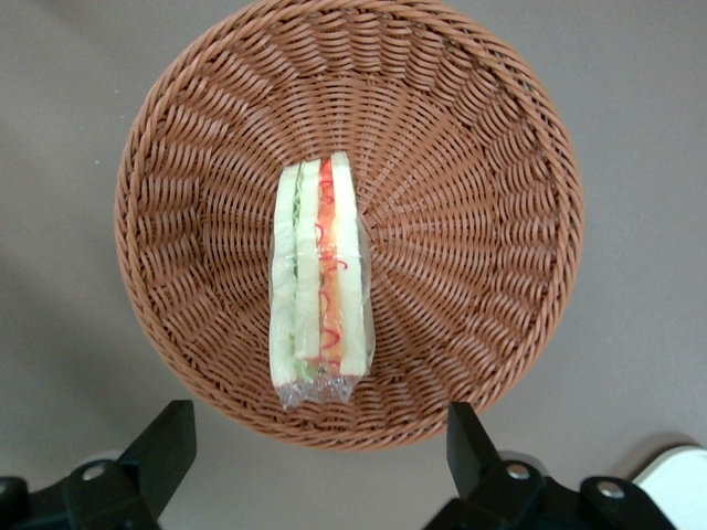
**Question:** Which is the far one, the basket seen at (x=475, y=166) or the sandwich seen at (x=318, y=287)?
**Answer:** The basket.

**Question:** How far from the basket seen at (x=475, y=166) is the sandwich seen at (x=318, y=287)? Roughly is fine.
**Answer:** 146 mm.

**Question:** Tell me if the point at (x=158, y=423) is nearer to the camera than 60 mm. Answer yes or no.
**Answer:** No.

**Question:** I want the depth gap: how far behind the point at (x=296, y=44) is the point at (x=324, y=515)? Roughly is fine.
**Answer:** 108 mm.

